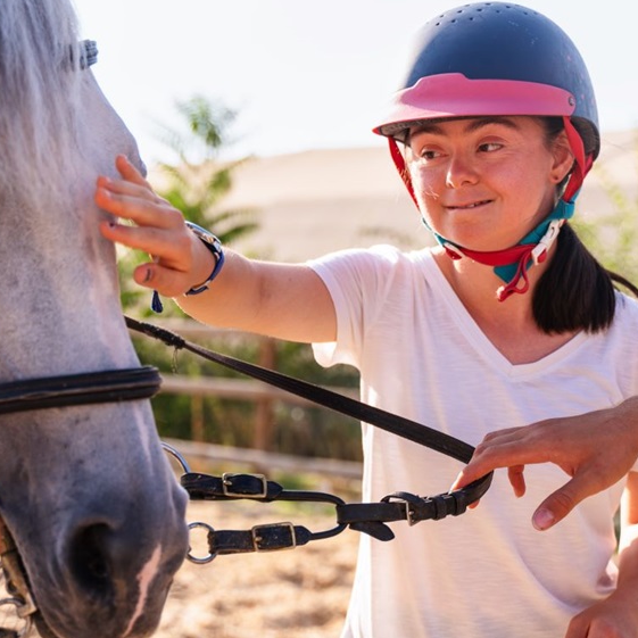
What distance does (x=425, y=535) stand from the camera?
7.01ft

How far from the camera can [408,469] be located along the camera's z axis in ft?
7.17

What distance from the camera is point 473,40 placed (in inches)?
87.0

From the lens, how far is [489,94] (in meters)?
2.09

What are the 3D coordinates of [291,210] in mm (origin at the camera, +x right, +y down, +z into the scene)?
(-1268, -4998, 40380)

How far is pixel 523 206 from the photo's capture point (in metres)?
2.10

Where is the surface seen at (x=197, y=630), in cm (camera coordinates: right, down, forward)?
(-65, 167, 461)

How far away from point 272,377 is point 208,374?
33.6 ft

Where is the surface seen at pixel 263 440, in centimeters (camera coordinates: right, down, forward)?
(-57, 124, 887)

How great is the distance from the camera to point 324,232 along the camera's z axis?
3377 cm

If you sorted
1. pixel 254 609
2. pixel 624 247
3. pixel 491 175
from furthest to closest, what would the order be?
pixel 624 247, pixel 254 609, pixel 491 175

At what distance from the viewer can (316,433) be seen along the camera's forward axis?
1096 centimetres

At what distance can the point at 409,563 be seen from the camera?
84.5 inches

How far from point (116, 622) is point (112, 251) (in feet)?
2.12

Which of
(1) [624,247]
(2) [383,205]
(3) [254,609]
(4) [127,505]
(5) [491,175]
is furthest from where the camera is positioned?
(2) [383,205]

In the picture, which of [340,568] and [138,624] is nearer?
[138,624]

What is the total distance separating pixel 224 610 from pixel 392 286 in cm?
329

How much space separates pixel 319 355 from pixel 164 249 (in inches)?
31.3

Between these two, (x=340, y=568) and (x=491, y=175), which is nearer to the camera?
(x=491, y=175)

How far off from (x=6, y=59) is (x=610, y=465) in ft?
4.52

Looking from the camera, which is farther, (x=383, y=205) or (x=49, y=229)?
(x=383, y=205)

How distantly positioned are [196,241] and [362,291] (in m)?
0.53

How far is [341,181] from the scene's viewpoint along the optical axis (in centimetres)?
5223
